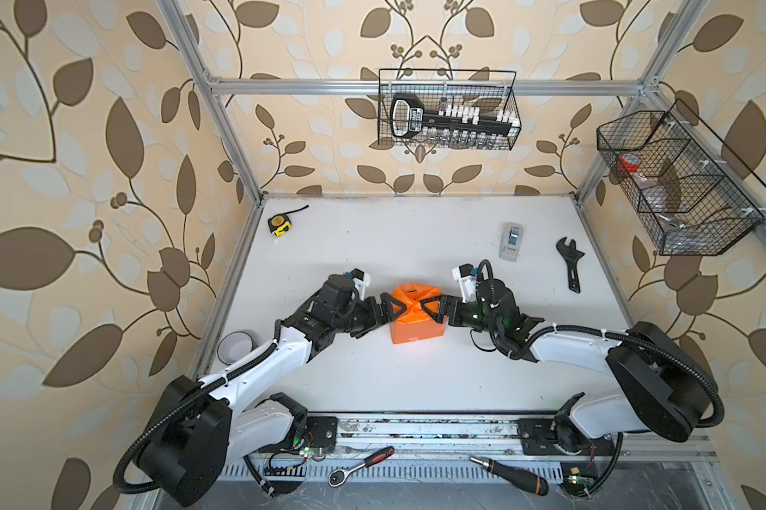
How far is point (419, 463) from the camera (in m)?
0.723
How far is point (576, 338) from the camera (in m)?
0.551
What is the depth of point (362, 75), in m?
0.923
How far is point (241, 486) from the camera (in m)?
0.702
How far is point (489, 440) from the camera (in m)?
0.761
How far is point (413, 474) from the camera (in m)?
0.712
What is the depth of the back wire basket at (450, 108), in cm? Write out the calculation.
Physical size ≈ 21.7 cm
Endpoints: (449, 147), (450, 69)
Size in pixels = √((450 − 449)² + (147 − 69)²) = 78 px
Focal length ≈ 340 px
Depth = focal length × physical size ÷ size in pixels = 340 × 21.7 ÷ 78 = 94.6 cm
